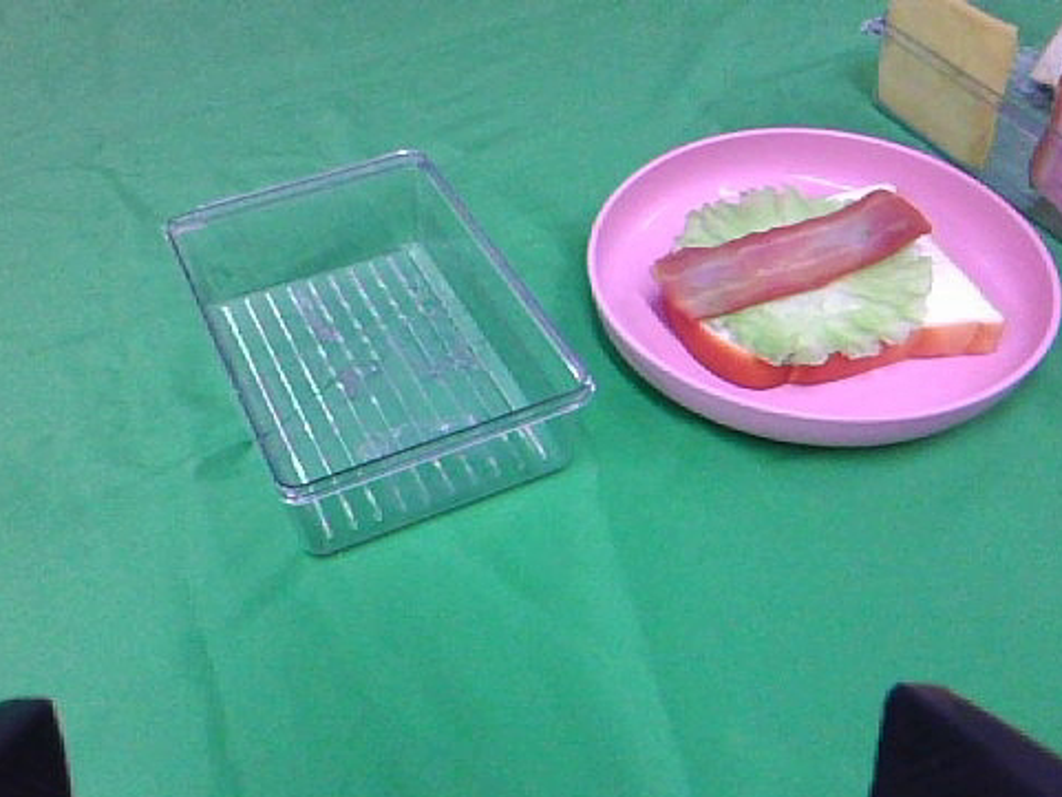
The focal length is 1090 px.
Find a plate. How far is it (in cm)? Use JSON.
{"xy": [910, 398], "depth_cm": 47.9}
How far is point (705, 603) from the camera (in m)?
0.42
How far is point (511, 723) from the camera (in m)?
0.39
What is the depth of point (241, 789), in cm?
37.9
